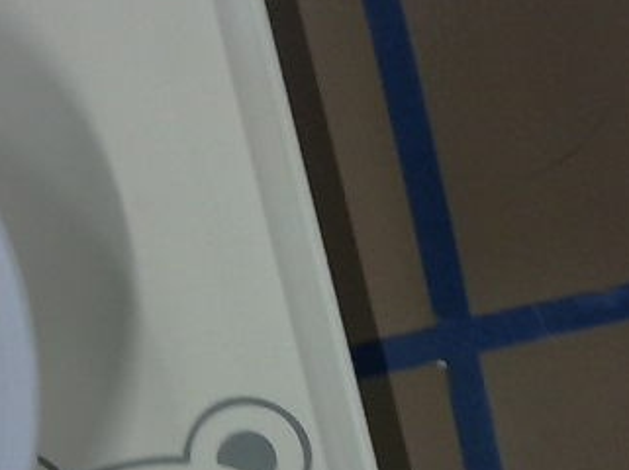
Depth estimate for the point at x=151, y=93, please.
roughly 24.9 cm

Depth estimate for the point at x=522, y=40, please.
roughly 23.8 cm

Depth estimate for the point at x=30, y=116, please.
roughly 25.3 cm

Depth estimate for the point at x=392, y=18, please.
roughly 24.2 cm

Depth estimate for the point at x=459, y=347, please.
roughly 24.1 cm

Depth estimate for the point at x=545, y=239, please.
roughly 23.8 cm

